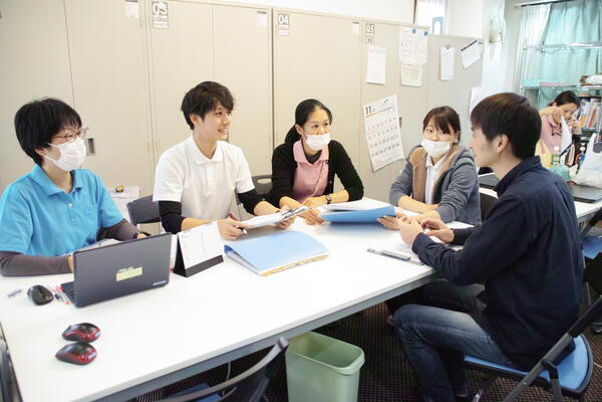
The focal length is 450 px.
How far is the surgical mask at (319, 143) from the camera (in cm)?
224.6
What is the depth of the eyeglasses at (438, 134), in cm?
225.1
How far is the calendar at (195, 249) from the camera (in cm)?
157.3
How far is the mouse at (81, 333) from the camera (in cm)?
113.3
